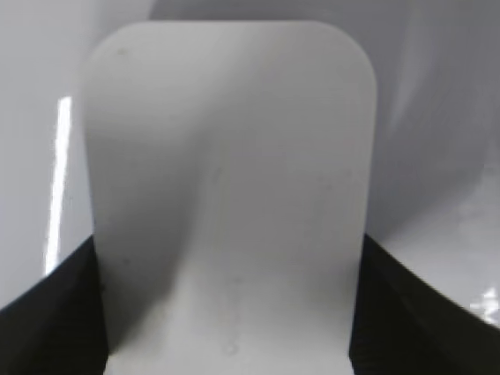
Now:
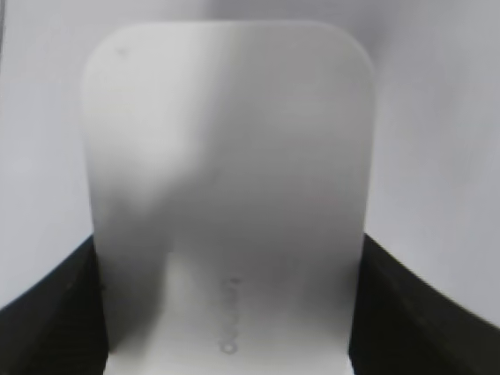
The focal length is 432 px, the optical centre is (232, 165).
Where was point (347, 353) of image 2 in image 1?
moved
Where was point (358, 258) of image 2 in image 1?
on the gripper
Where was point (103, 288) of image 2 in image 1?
on the gripper
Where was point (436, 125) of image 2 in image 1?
out of view
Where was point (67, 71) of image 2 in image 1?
out of view
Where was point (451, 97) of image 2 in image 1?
out of view
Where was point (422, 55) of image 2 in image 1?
out of view
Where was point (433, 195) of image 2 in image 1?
out of view
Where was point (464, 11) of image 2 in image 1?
out of view
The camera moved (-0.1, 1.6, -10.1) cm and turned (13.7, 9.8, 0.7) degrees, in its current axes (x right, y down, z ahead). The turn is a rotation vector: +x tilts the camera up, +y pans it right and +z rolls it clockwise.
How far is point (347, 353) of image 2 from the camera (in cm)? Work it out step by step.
Same point in image 1: it moved, so can't triangulate
Depth ≈ 11.1 cm
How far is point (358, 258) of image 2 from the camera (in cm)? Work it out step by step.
Same point in image 1: it moves with the camera, so can't triangulate
Depth ≈ 9.8 cm
